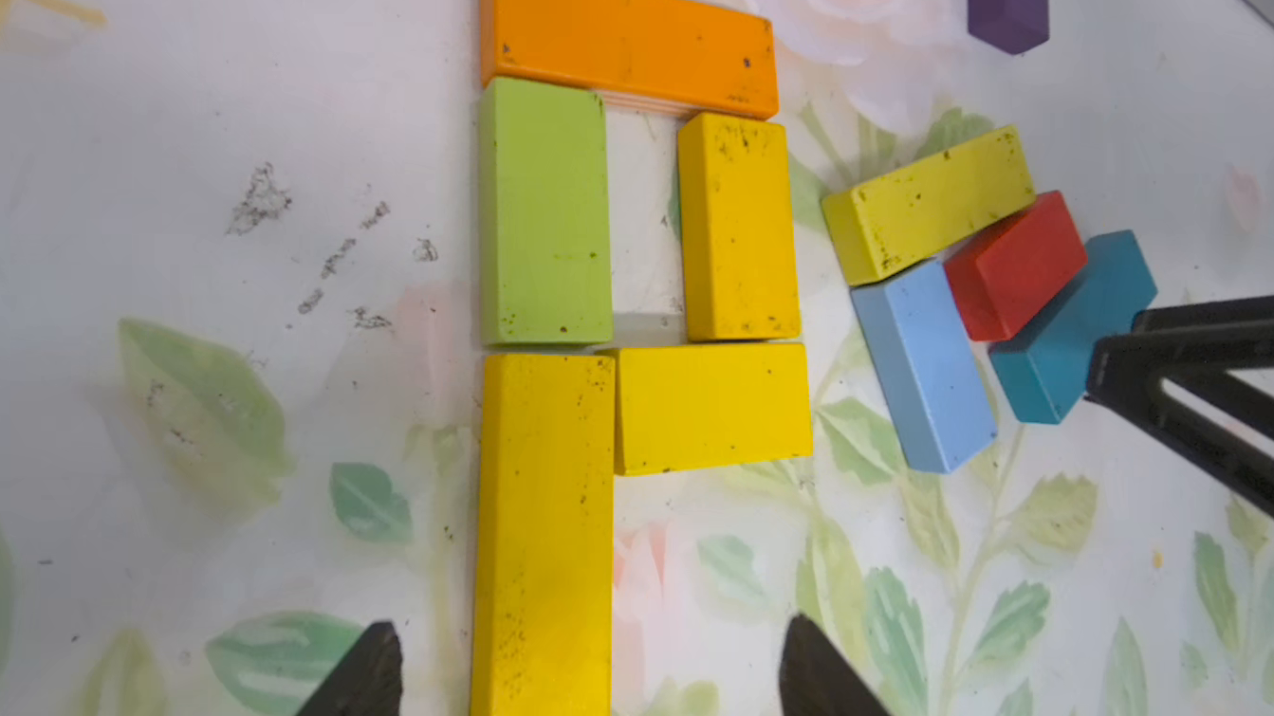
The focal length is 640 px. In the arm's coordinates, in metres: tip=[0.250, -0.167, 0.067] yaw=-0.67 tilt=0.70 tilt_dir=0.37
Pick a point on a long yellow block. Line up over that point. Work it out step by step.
Long yellow block: pixel (541, 538)
Where the gripper would land: (510, 571)
Offset right in the image ~ 0.007 m
Offset up in the image ~ 0.006 m
Image right, in the arm's axes = (cos(yaw), sin(yaw)) = (cos(-0.67), sin(-0.67)) = (0.784, -0.621)
Image up, in the arm's axes = (-sin(yaw), cos(yaw)) = (0.621, 0.784)
Move = offset right * image right + offset up * image up = 0.007 * (0.784, -0.621) + 0.006 * (0.621, 0.784) = (0.009, 0.000) m
Goal = tip + move = (0.250, -0.167) + (0.009, 0.000) = (0.259, -0.167) m
Length of the move = sqrt(0.009**2 + 0.000**2) = 0.009 m
Lined up to begin with (within 0.02 m)? 0.009 < 0.02, so yes
